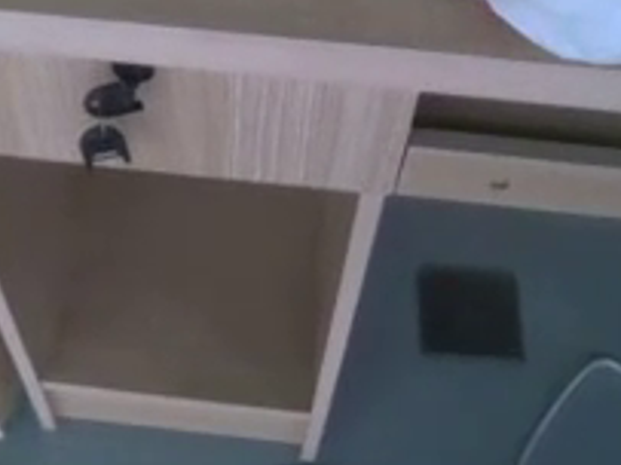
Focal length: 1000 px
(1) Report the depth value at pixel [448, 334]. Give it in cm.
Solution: ~112.8 cm
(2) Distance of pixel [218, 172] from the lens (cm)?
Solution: ~56.9 cm
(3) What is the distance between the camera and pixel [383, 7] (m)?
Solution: ~0.463 m
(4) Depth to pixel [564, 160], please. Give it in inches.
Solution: ~21.7 in
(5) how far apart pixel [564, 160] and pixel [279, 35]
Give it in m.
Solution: ~0.185 m
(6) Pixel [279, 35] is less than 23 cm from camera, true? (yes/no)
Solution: No
